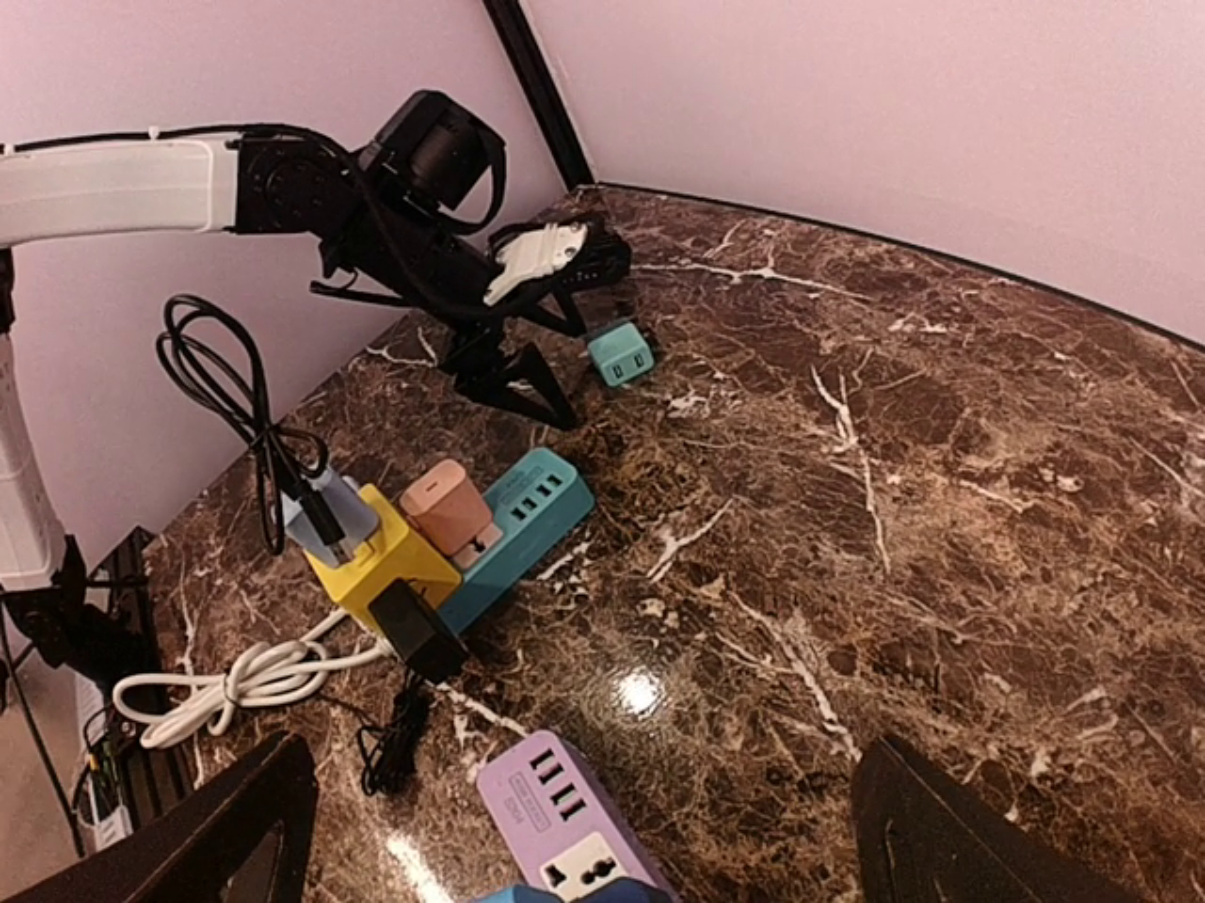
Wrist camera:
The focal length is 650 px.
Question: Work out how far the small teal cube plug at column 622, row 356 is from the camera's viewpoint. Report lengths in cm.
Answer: Close to 48.4 cm.

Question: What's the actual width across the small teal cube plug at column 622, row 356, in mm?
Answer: Close to 43 mm.

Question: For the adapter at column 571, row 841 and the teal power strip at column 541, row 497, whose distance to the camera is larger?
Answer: Looks like the teal power strip.

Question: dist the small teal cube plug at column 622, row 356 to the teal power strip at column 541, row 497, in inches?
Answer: approx 5.6 in

